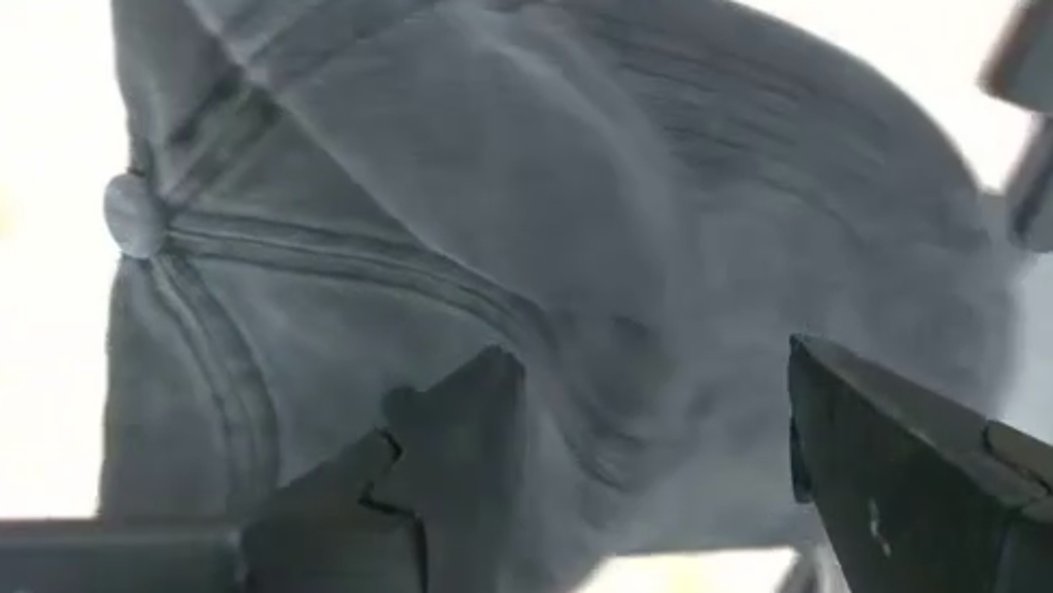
- To push the crown closer to the top button at <135, 215>, which way in the camera image should the gripper shove it, right or left?
= left
- Reading the scene left to right like a line of text, which comes first, the top button at <135, 215> or the crown?
= the top button
